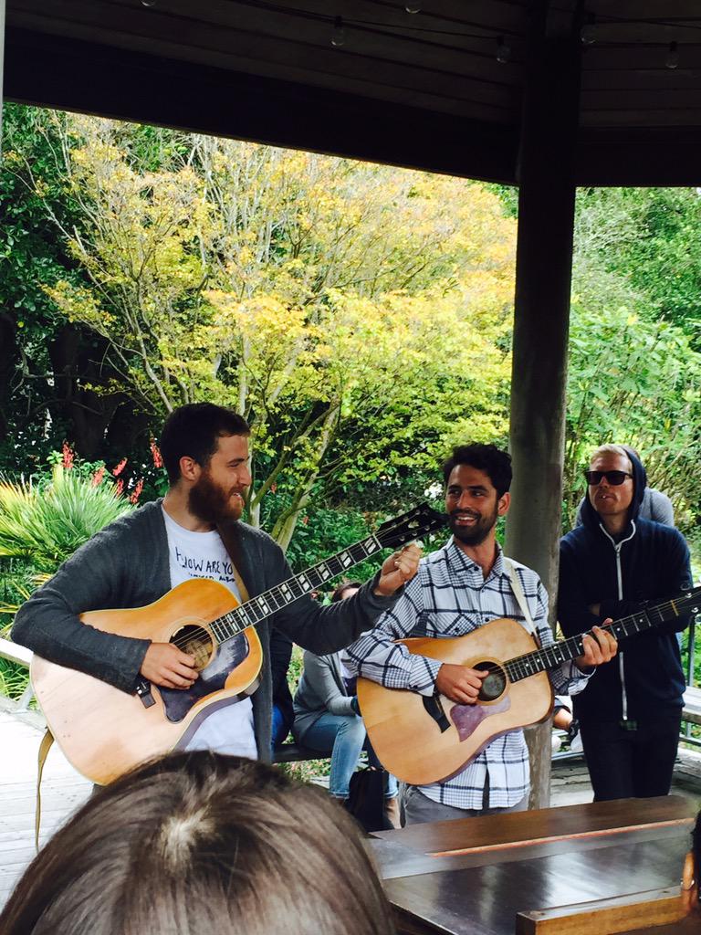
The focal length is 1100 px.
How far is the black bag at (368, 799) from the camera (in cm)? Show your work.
Endpoints: (368, 766), (372, 832)
Real size ≈ 24.3 cm
Apparent size = √((372 - 368)² + (832 - 766)²) = 66 px
Depth = focal length · real size / apparent size = 1100 · 24.3 / 66 = 405.0 cm
